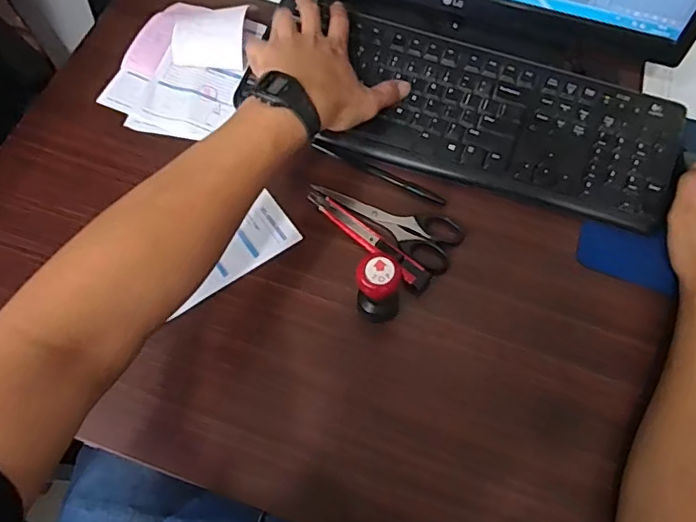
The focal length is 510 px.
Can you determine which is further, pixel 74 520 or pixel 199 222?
pixel 74 520

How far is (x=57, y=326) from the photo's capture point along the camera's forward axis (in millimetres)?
305

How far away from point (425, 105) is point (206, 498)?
1.573 ft

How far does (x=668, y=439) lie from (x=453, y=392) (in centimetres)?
16.9

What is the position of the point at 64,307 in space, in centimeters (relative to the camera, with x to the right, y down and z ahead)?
(-16.4, 2.7, 30.8)

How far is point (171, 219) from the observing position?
1.131ft

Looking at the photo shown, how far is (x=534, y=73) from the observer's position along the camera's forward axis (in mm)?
531

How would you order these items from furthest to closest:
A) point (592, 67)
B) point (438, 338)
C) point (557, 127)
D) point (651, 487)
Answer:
point (592, 67) → point (557, 127) → point (438, 338) → point (651, 487)

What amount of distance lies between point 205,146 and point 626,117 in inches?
16.02

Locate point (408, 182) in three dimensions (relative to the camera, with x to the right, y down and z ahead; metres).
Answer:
(0.061, -0.078, 0.517)

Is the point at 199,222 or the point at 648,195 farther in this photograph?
the point at 648,195

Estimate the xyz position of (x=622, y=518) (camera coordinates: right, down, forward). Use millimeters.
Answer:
(206, 193, 362)

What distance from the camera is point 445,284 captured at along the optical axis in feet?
1.56

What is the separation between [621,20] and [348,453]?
0.45 metres

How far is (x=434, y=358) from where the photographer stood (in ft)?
1.48

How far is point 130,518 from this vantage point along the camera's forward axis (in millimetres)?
543

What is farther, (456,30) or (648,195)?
(456,30)

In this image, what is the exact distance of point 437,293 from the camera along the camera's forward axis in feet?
1.55

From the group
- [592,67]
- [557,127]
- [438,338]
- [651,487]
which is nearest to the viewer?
[651,487]

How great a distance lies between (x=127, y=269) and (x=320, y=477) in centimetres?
23.0

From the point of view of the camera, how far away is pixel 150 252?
0.34 meters

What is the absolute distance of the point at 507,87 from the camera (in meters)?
0.53

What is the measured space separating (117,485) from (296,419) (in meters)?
0.28
